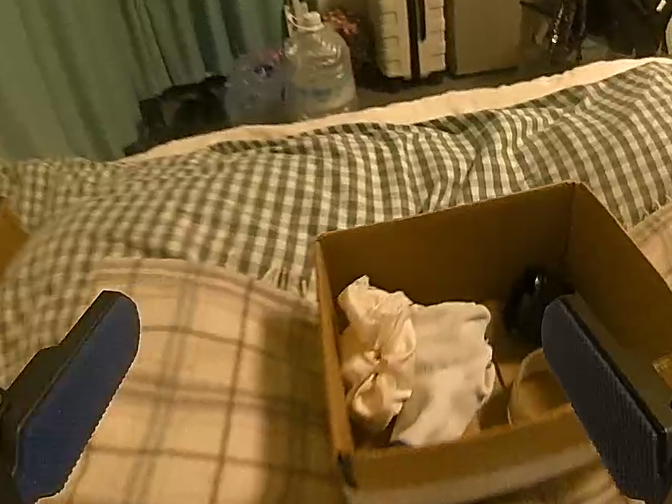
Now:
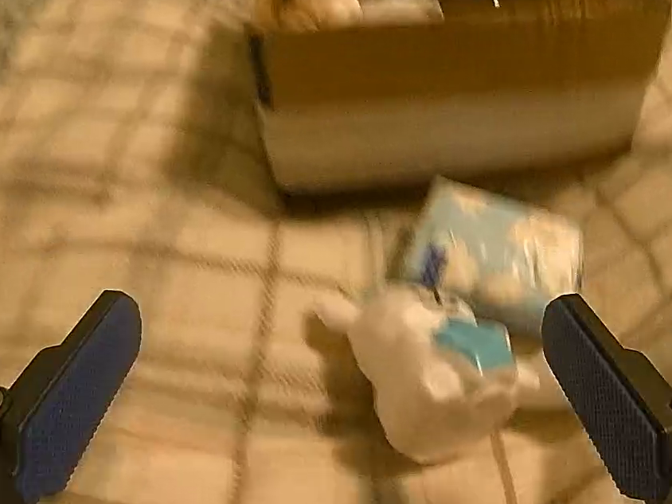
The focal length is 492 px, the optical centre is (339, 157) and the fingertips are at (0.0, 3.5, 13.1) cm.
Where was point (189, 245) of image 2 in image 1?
out of view
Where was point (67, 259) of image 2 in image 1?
out of view
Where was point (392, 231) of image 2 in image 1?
out of view
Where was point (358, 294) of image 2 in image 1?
out of view
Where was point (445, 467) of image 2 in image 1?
out of view
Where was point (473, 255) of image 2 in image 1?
out of view
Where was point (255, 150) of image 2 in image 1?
[329, 476]
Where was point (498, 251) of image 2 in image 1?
out of view
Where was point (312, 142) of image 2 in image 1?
[388, 501]
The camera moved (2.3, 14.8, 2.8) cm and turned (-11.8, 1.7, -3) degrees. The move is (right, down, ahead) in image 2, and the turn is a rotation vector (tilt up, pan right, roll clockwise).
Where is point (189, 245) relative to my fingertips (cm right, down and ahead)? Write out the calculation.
In image 1: out of view, so can't triangulate
Depth ≈ 18.8 cm
Right of the camera ≈ -6.0 cm
Down from the camera ≈ 3.5 cm
Offset = (right, down, depth) − fingertips = (-6.0, 3.5, 18.8) − (0.0, 3.5, 13.1) = (-6.0, 0.0, 5.7) cm
Is that point where the fingertips would close? no
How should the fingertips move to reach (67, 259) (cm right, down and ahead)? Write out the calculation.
In image 1: out of view, so can't triangulate
Depth ≈ 17.5 cm
Right of the camera ≈ -11.1 cm
Down from the camera ≈ 4.2 cm
Offset = (right, down, depth) − fingertips = (-11.1, 4.2, 17.5) − (0.0, 3.5, 13.1) = (-11.1, 0.7, 4.4) cm
Is that point where the fingertips would close? no
